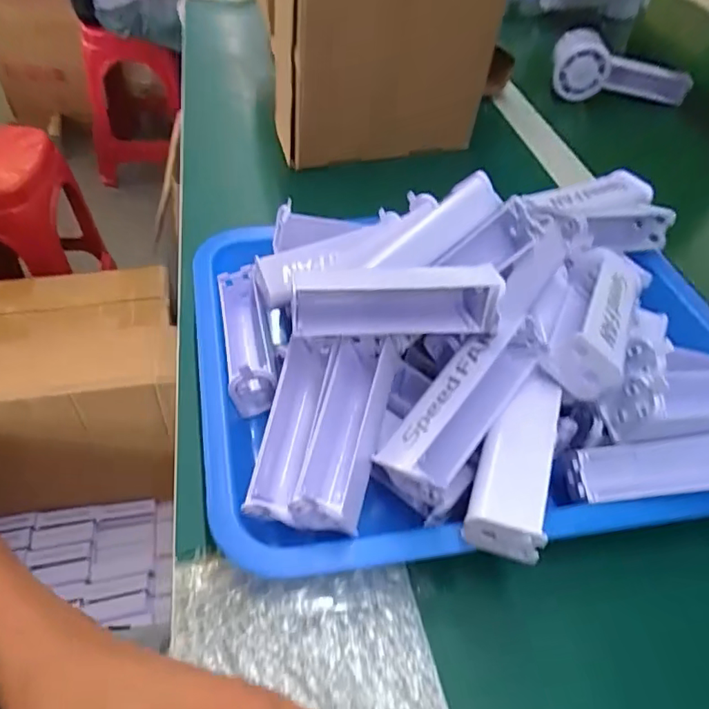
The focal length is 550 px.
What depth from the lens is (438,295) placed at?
289mm

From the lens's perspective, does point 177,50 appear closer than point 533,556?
No

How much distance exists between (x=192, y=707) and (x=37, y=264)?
3.883ft

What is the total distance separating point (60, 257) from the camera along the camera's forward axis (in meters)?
1.10

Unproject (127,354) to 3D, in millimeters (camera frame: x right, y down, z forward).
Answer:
(-359, 1, 829)

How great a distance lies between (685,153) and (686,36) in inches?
10.09

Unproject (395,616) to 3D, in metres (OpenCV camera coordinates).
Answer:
(0.019, 0.125, 0.254)

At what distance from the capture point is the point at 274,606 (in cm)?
25.0

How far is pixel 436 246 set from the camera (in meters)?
0.32

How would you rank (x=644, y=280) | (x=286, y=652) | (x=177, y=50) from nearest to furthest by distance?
(x=286, y=652) < (x=644, y=280) < (x=177, y=50)

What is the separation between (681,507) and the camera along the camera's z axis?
27.7 centimetres

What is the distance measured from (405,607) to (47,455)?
0.73m

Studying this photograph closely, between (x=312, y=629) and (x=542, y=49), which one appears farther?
(x=542, y=49)

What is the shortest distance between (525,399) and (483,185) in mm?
130

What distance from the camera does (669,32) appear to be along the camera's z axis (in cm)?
115.5

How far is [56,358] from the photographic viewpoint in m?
0.80

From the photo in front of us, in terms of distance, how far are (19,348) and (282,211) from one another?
0.67m

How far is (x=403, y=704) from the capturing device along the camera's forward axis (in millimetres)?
229

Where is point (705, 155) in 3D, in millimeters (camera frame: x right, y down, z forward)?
(763, -429, 1326)

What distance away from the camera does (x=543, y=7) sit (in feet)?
2.96

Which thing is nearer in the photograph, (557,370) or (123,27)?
(557,370)

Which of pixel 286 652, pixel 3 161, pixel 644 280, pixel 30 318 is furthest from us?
pixel 3 161

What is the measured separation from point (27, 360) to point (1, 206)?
449 mm
